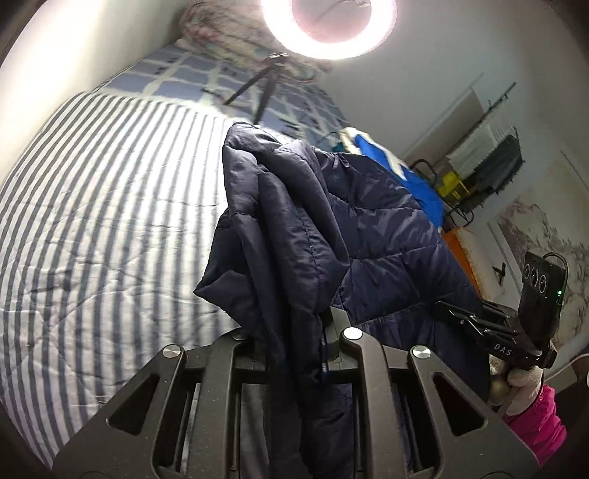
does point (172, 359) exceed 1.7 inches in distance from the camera yes
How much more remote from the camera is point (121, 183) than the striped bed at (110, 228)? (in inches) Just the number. 1.5
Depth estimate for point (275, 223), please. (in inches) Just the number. 3.4
